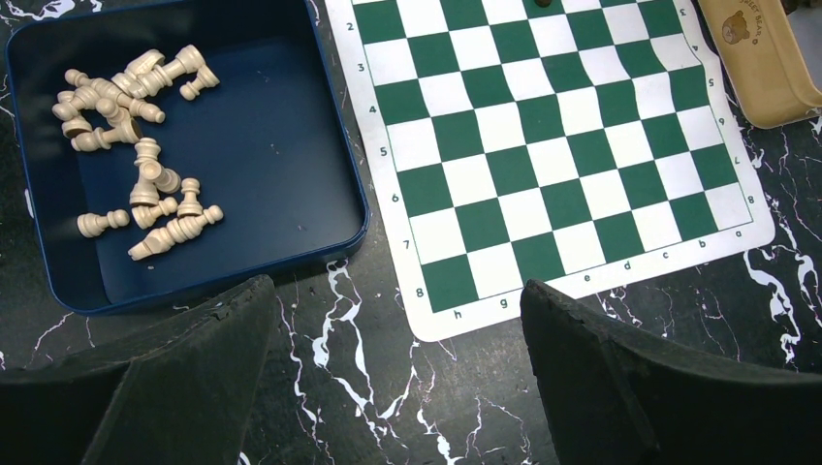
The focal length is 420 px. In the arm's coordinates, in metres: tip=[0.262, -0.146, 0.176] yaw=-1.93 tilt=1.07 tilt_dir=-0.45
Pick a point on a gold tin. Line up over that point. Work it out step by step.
Gold tin: pixel (766, 69)
Where the gripper would land: (367, 300)
Offset right in the image: about 0.332 m
Offset up in the image: about 0.193 m
Image right, in the arm's axes = (cos(yaw), sin(yaw)) = (cos(-1.93), sin(-1.93)) = (-0.352, -0.936)
Image up, in the arm's axes = (-sin(yaw), cos(yaw)) = (0.936, -0.352)
Move = offset right * image right + offset up * image up = 0.332 * (-0.352, -0.936) + 0.193 * (0.936, -0.352) = (0.064, -0.379) m
New position = tip + move = (0.262, -0.146) + (0.064, -0.379) = (0.326, -0.525) m
Length of the move = sqrt(0.064^2 + (-0.379)^2) = 0.384 m
Lined up to begin with (within 0.02 m)? 0.384 >= 0.02, so no
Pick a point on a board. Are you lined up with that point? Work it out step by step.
Board: pixel (544, 175)
Where the gripper would land: (367, 300)
Offset right in the image: about 0.143 m
Offset up in the image: about 0.101 m
Image right, in the arm's axes = (cos(yaw), sin(yaw)) = (cos(-1.93), sin(-1.93)) = (-0.352, -0.936)
Image up, in the arm's axes = (-sin(yaw), cos(yaw)) = (0.936, -0.352)
Move = offset right * image right + offset up * image up = 0.143 * (-0.352, -0.936) + 0.101 * (0.936, -0.352) = (0.044, -0.169) m
New position = tip + move = (0.262, -0.146) + (0.044, -0.169) = (0.306, -0.315) m
Length of the move = sqrt(0.044^2 + (-0.169)^2) = 0.175 m
Lined up (within 0.02 m)? 0.175 >= 0.02, so no
